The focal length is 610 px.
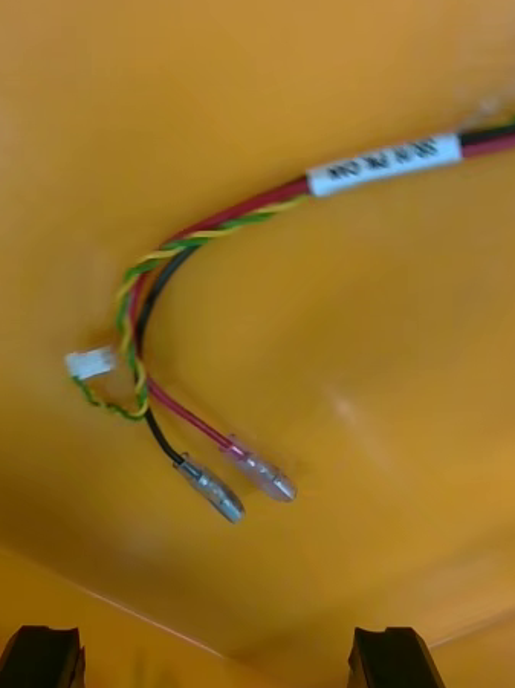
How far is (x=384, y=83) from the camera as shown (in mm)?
95

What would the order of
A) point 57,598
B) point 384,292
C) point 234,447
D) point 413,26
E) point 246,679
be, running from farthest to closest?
point 246,679 → point 57,598 → point 234,447 → point 384,292 → point 413,26

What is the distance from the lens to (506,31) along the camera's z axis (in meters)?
0.092

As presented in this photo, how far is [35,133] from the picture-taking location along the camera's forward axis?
9.7 centimetres

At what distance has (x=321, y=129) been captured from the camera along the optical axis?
0.099 meters

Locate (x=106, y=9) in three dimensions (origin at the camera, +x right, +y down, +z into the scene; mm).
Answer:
(-22, -49, 87)

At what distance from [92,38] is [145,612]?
16.3 centimetres

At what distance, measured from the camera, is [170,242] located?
109 millimetres

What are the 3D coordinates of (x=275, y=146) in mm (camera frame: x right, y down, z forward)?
(3, -33, 100)

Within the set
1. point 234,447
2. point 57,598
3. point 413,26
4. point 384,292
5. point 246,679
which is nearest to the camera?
point 413,26

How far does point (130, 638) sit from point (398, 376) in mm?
119

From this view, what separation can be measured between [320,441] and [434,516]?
0.042 meters

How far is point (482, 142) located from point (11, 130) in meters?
0.077

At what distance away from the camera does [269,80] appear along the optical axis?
94 millimetres

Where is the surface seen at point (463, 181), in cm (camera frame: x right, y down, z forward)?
(3.5, -2.8, 10.5)

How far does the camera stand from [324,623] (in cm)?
19.1

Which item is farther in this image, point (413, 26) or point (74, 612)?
point (74, 612)

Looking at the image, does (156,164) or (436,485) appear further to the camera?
(436,485)

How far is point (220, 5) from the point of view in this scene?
0.288 feet

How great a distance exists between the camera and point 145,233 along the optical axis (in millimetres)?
109

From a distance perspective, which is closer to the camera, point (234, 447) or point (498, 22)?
point (498, 22)

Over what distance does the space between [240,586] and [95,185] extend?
0.126 m

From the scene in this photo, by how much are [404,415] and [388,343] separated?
21mm
